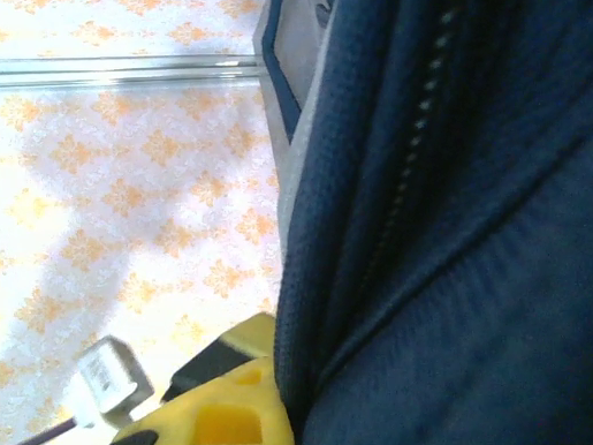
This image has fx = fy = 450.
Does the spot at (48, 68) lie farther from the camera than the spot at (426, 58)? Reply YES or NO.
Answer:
YES
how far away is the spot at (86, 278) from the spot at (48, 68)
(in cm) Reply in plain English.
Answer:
Straight-line distance, the spot at (48, 68) to the spot at (86, 278): 30.3 centimetres.
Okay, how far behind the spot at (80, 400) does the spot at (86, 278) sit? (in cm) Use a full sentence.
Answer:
The offset in depth of the spot at (86, 278) relative to the spot at (80, 400) is 36.0 centimetres.
